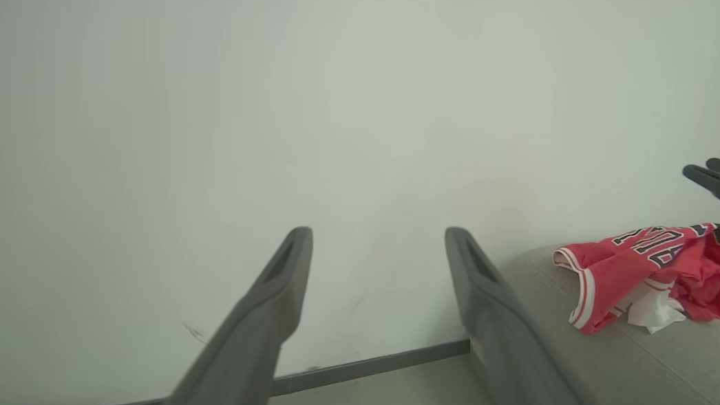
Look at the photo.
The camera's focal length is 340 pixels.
<question>In this photo, does the surface at (453, 89) lie less than 900 millimetres from the point the shot was taken from? True or false?</question>
<answer>True</answer>
<question>Verify: the surface at (393, 20) has smaller depth from the camera than the surface at (301, 377). True or false?</question>
<answer>True</answer>
<question>camera to the surface at (191, 304) distance pls
In mm, please. No need to be exact. Number only.</question>
<answer>493</answer>
<question>How far off is the surface at (159, 117) from whoever took this picture (mm)? No need to be exact. Number only.</question>
<answer>374</answer>
<question>How far apart, point to point, are the surface at (159, 117) and the surface at (705, 254) (mm)? No need to be exact. Number only.</question>
<answer>692</answer>
<question>What depth would a depth sensor at the camera report for the surface at (705, 254) (mm)? No need to be exact. Number only.</question>
<answer>394</answer>
